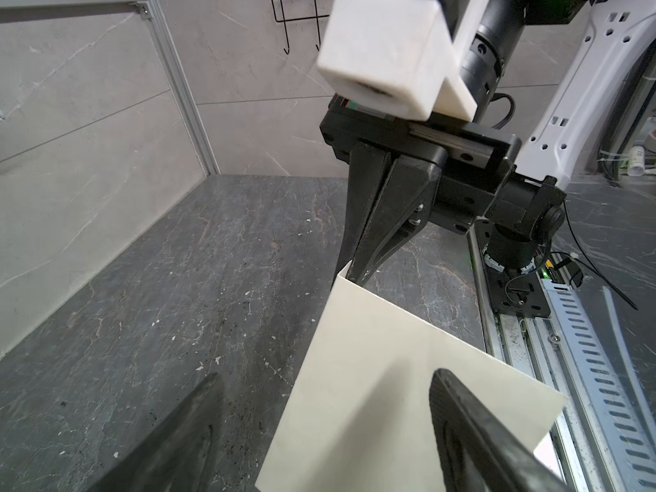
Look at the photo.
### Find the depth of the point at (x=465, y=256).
About 48 centimetres.

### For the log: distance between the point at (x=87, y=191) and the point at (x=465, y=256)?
About 74 centimetres.

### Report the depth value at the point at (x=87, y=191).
About 56 centimetres.

